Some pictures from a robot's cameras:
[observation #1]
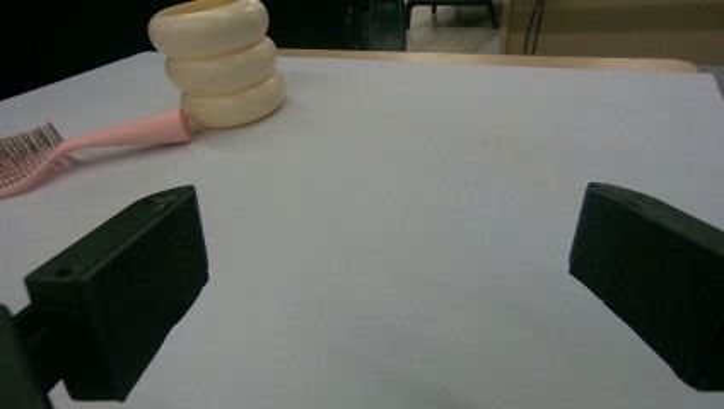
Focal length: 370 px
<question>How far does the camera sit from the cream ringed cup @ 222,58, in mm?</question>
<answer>About 313 millimeters</answer>
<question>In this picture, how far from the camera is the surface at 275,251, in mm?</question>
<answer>About 206 millimeters</answer>
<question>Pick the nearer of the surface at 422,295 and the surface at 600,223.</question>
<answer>The surface at 600,223</answer>
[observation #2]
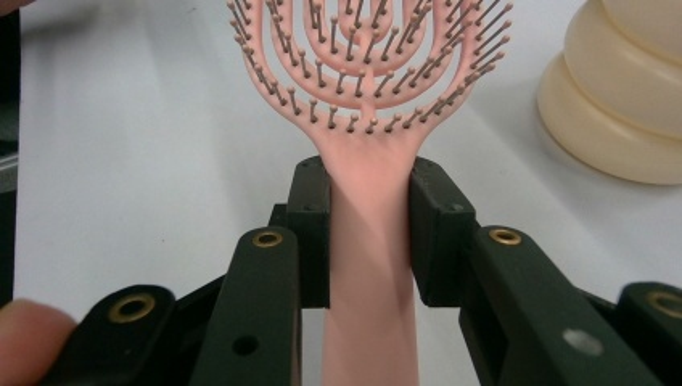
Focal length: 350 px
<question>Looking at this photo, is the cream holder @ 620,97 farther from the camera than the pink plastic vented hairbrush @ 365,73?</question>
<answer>Yes</answer>
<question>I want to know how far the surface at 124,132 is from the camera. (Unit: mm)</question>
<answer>About 217 millimeters</answer>
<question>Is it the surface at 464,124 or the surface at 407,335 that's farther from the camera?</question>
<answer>The surface at 464,124</answer>
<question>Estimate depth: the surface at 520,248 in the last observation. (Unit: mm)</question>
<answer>About 70 millimeters</answer>
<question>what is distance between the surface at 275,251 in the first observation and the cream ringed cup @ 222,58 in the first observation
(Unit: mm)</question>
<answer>About 197 millimeters</answer>
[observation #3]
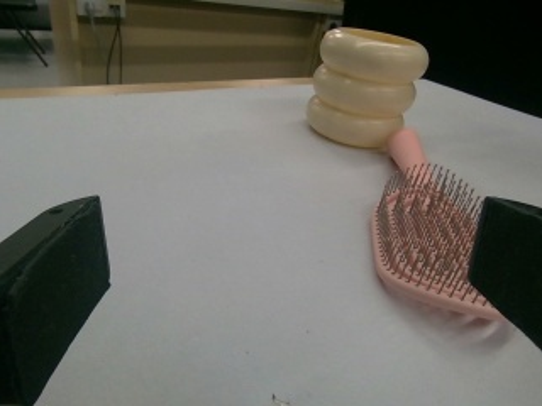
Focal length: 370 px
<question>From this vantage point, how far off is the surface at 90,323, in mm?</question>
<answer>About 152 millimeters</answer>
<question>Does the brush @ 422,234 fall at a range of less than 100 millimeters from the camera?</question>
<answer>No</answer>
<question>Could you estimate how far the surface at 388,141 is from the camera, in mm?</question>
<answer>About 370 millimeters</answer>
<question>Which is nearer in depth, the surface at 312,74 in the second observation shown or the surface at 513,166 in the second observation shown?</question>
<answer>The surface at 312,74 in the second observation shown</answer>
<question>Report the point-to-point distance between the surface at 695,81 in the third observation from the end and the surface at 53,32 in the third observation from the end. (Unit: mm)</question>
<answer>About 914 millimeters</answer>
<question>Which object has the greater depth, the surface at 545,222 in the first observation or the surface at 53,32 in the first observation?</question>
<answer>The surface at 53,32 in the first observation</answer>
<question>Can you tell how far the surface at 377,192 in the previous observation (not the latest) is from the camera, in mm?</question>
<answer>About 97 millimeters</answer>
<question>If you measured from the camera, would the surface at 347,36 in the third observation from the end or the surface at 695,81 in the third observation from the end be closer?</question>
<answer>The surface at 695,81 in the third observation from the end</answer>
